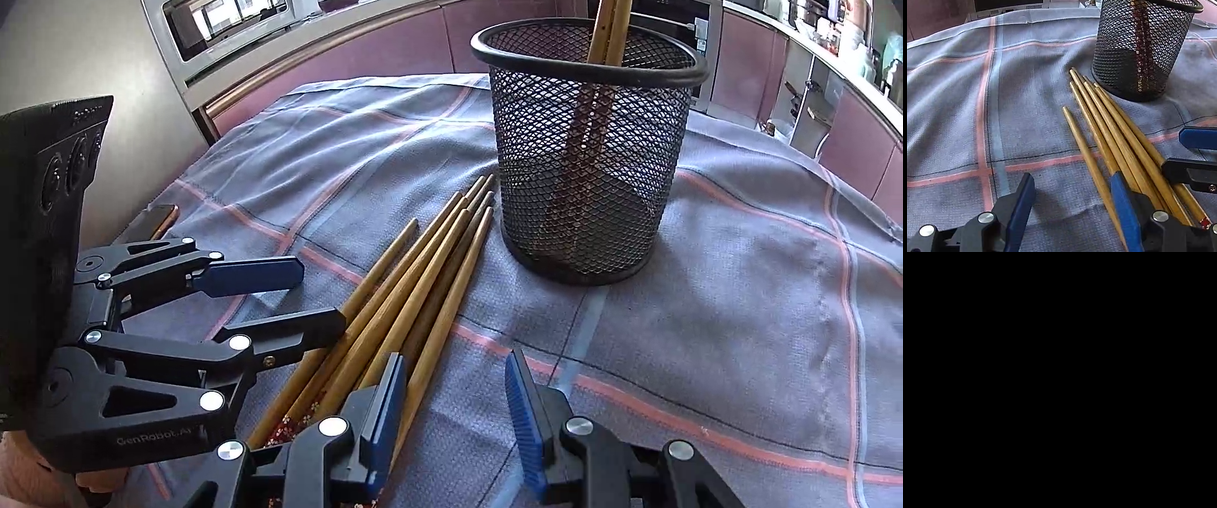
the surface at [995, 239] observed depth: 68 millimeters
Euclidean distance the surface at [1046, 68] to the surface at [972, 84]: 74 millimeters
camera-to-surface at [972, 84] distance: 180 millimeters
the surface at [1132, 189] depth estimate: 119 millimeters
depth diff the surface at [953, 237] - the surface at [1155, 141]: -85 millimeters
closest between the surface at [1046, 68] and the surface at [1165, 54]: the surface at [1165, 54]
